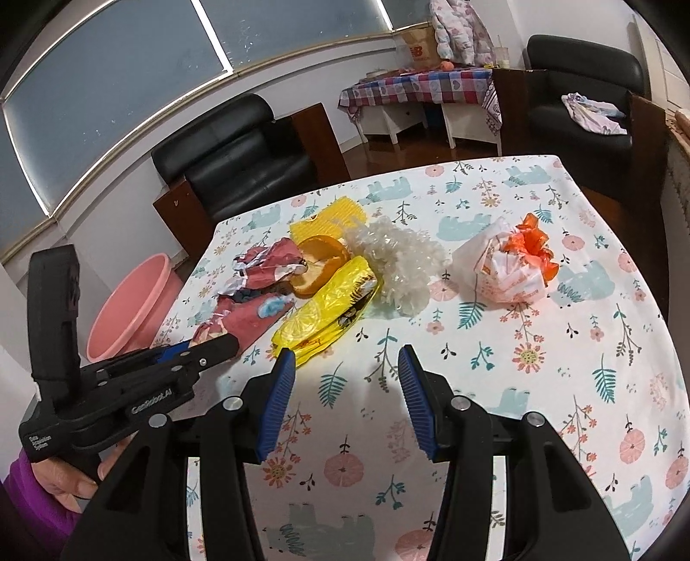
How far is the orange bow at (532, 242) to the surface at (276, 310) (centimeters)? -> 19.7
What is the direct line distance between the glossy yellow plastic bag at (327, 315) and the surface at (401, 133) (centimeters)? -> 220.8
